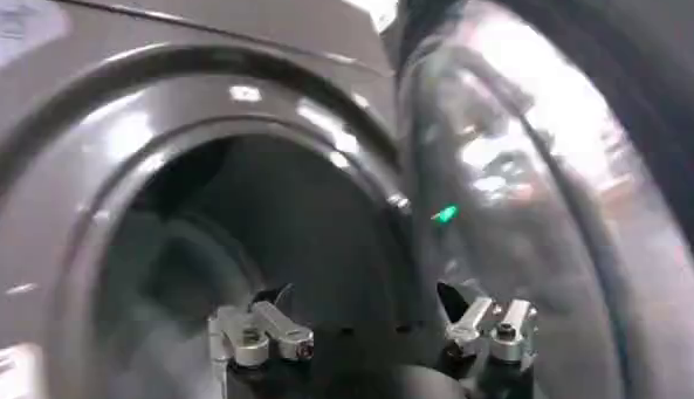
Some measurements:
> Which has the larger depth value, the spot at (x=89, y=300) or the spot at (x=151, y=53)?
The spot at (x=151, y=53)
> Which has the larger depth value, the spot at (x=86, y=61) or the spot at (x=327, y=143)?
The spot at (x=327, y=143)
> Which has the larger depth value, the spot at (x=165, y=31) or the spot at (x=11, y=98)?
The spot at (x=165, y=31)
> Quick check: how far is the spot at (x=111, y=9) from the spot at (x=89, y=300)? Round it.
About 26cm
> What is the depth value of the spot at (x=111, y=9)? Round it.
About 36cm
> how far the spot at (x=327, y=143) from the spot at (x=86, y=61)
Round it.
About 28cm
